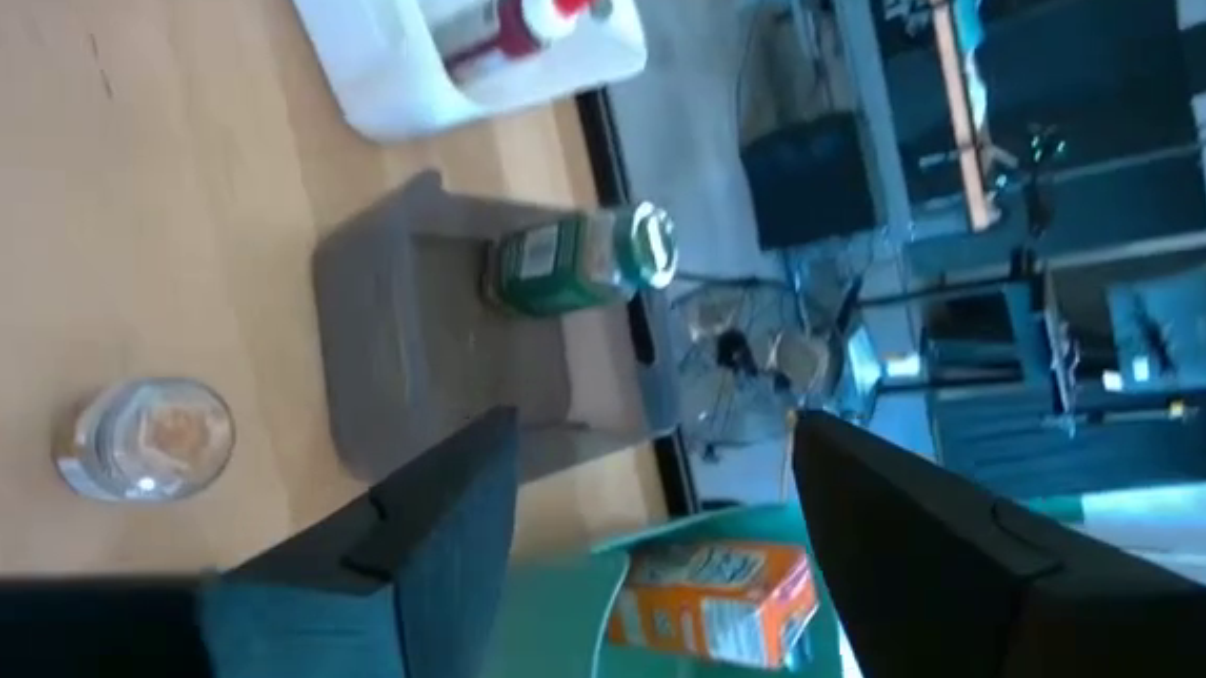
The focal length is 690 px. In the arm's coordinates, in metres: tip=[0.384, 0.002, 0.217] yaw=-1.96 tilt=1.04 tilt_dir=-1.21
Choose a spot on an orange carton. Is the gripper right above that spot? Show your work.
Orange carton: pixel (720, 596)
Spot straight below the gripper: (197, 472)
Offset right in the picture: about 0.283 m
Offset up in the picture: about -0.059 m
Picture right, in the arm's axes = (cos(yaw), sin(yaw)) = (cos(-1.96), sin(-1.96)) = (-0.379, -0.925)
Picture up, in the arm's axes = (-sin(yaw), cos(yaw)) = (0.925, -0.379)
Move = offset right * picture right + offset up * picture up = 0.283 * (-0.379, -0.925) + (-0.059) * (0.925, -0.379) = (-0.162, -0.239) m
Target = tip + move = (0.384, 0.002) + (-0.162, -0.239) = (0.222, -0.237) m
Length of the move = sqrt((-0.162)^2 + (-0.239)^2) = 0.289 m
Lined up (within 0.02 m)? 0.289 >= 0.02, so no
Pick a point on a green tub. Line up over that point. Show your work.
Green tub: pixel (647, 674)
Spot straight below the gripper: (197, 472)
Offset right in the picture: about 0.341 m
Offset up in the picture: about -0.123 m
Picture right, in the arm's axes = (cos(yaw), sin(yaw)) = (cos(-1.96), sin(-1.96)) = (-0.379, -0.925)
Picture up, in the arm's axes = (-sin(yaw), cos(yaw)) = (0.925, -0.379)
Move = offset right * picture right + offset up * picture up = 0.341 * (-0.379, -0.925) + (-0.123) * (0.925, -0.379) = (-0.243, -0.269) m
Target = tip + move = (0.384, 0.002) + (-0.243, -0.269) = (0.141, -0.267) m
Length of the move = sqrt((-0.243)^2 + (-0.269)^2) = 0.363 m
Lined up to begin with (within 0.02 m)? 0.363 >= 0.02, so no
